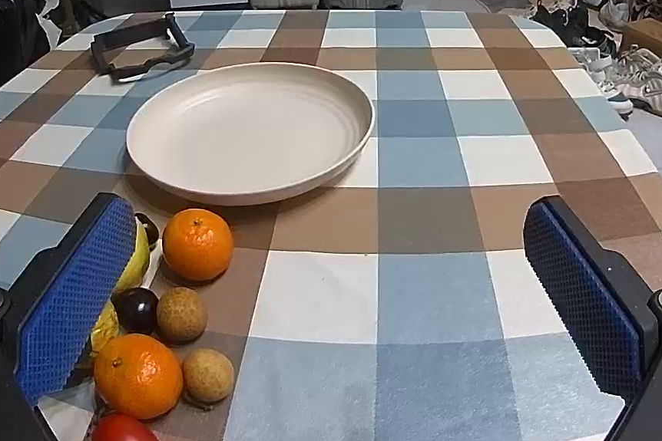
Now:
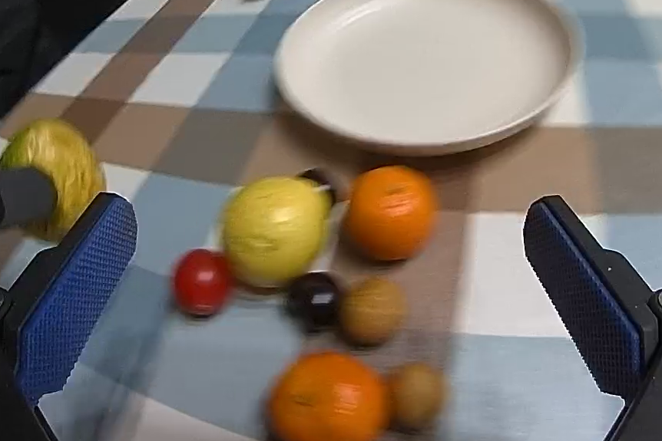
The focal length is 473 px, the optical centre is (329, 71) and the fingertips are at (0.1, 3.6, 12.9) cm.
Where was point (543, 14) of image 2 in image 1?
[351, 100]
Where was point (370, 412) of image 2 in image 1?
[169, 380]
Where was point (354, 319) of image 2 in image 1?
[165, 322]
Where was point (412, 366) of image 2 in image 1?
[204, 350]
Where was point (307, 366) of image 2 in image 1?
[119, 339]
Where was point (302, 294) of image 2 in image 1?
[128, 303]
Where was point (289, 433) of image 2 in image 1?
[105, 391]
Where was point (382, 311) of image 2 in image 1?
[186, 316]
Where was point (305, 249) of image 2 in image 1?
[133, 271]
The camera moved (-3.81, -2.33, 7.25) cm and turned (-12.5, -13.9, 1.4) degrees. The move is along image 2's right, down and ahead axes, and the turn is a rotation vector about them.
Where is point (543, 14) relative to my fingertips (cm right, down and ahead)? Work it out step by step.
In image 1: (351, 100)
Lens distortion: too large to triangulate
Depth ≈ 32.0 cm
Right of the camera ≈ 15.7 cm
Down from the camera ≈ -4.2 cm
From the fingertips = (right, down, depth) − fingertips = (15.7, -4.2, 32.0) − (0.1, 3.6, 12.9) = (15.6, -7.8, 19.1) cm
Between the fingers? no
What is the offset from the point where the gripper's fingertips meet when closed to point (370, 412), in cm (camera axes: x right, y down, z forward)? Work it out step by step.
In image 1: (169, 380)
Lens distortion: large, but it mostly cancels out here
Corrected for the turn = (169, 380) rotated by (12.5, 13.9, -1.4) degrees = (305, 241)
Disparity in y = 241 − 412 = -171 px
Pixels from centre = 241 − 71 = 170 px
Depth = (focal length × move down − pixels from centre × move ahead) / disparity = (473 × (-2.33) − 170 × 7.25) / (-171) = (-1102.09 − 1232.5) / (-171) = -2334.59 / (-171) = 13.7 cm
Right of the camera ≈ 1.5 cm
Down from the camera ≈ 12.3 cm
From the fingertips = (right, down, depth) − fingertips = (1.5, 12.3, 13.7) − (0.1, 3.6, 12.9) = (1.4, 8.7, 0.8) cm
Between the fingers? no
